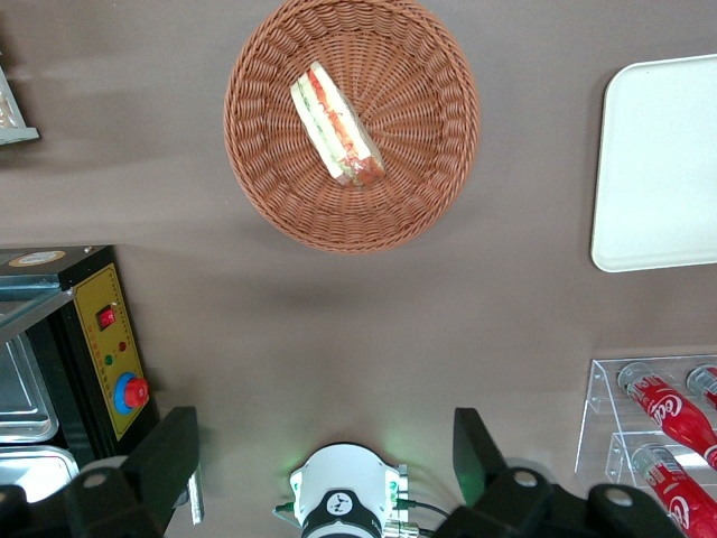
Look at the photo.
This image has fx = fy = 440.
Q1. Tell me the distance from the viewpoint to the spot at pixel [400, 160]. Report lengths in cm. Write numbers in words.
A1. Fifty-five centimetres

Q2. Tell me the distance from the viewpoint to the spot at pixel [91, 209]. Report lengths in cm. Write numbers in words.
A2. Fifty-nine centimetres

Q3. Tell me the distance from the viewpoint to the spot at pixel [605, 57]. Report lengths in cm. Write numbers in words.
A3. Fifty-two centimetres

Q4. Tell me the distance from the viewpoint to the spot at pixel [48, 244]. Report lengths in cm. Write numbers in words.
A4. Sixty-one centimetres

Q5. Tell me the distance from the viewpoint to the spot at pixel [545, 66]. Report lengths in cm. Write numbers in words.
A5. Fifty-two centimetres

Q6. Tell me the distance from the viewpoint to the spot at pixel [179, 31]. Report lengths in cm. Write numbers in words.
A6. Fifty-one centimetres

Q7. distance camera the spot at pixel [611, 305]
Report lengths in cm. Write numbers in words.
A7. Sixty-three centimetres

